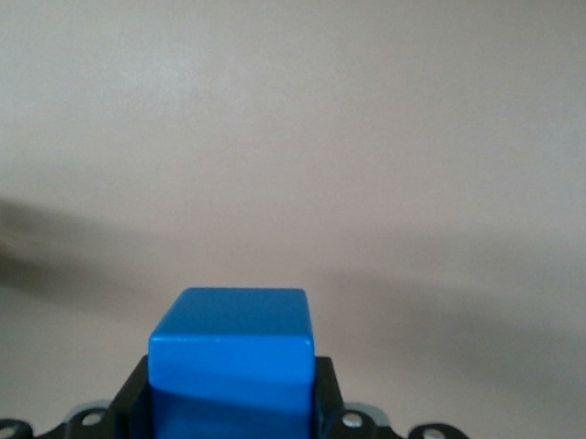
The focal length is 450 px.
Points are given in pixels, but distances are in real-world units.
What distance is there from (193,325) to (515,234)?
11.79 inches

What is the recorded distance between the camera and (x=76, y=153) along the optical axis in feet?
1.297

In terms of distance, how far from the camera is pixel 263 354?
13.3cm

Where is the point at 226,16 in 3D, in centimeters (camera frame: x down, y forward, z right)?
(-16.5, 36.1, -5.5)

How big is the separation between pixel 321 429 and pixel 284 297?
54mm

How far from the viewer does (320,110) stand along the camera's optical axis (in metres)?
0.363

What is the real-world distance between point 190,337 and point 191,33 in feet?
1.003

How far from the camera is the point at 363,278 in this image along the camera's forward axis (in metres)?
0.378

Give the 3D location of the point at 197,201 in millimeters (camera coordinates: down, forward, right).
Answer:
(-16, 387, -84)

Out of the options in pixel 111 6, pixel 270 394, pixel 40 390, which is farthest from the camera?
pixel 40 390

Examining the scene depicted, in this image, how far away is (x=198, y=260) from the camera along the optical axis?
0.394 metres

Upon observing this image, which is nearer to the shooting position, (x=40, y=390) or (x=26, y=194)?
(x=26, y=194)

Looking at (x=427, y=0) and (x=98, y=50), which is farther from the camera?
(x=98, y=50)

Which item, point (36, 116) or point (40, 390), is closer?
point (36, 116)

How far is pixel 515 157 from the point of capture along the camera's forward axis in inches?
13.76

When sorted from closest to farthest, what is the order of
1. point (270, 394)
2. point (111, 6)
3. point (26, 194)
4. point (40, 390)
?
point (270, 394), point (111, 6), point (26, 194), point (40, 390)

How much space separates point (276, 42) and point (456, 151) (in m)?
0.166

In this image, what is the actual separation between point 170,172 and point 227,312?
0.853 feet

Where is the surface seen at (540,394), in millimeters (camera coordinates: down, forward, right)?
(142, 373, 200)

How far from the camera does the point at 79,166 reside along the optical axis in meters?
0.396

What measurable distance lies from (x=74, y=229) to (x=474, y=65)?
367 mm

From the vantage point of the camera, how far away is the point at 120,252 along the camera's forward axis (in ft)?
1.323

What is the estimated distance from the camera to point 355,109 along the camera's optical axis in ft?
1.178
